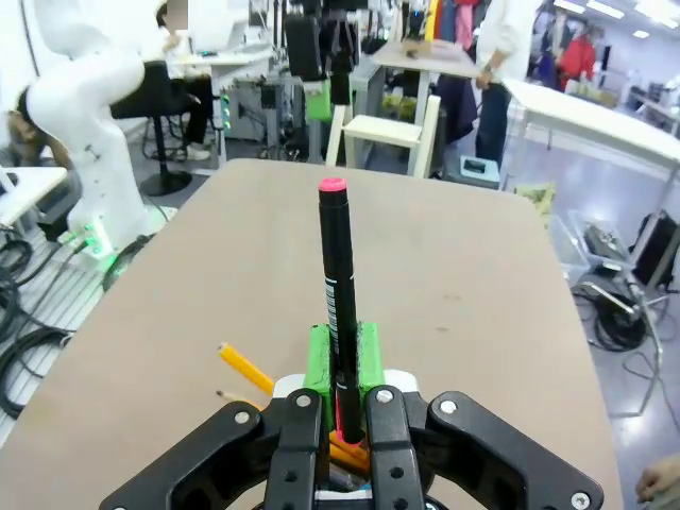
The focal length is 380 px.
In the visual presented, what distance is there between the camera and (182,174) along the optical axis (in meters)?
2.42

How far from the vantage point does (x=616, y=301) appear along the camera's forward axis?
1519 mm

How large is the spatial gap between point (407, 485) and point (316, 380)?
0.05 metres

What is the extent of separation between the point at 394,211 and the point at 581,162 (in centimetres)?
370.1

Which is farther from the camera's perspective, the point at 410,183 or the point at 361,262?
the point at 410,183

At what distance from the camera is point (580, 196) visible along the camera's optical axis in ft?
8.68

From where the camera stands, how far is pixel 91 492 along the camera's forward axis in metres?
0.23

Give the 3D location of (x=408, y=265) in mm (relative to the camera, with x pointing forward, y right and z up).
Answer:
(487, 86, 0)

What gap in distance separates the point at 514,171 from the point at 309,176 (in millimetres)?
1464

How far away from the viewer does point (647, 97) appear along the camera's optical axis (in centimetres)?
384.3

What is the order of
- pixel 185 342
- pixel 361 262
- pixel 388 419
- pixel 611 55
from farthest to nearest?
pixel 611 55 > pixel 361 262 > pixel 185 342 > pixel 388 419

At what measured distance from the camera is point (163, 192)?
2276mm

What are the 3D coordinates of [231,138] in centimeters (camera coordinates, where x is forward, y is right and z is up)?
(300.7, -90.6, 104.5)

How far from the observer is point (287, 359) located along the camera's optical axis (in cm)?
36.7

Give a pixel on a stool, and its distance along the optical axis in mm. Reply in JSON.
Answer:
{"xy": [381, 138], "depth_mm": 1428}

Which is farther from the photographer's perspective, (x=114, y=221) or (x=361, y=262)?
(x=114, y=221)

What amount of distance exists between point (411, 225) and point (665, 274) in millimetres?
1891

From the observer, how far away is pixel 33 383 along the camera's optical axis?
1.430 ft
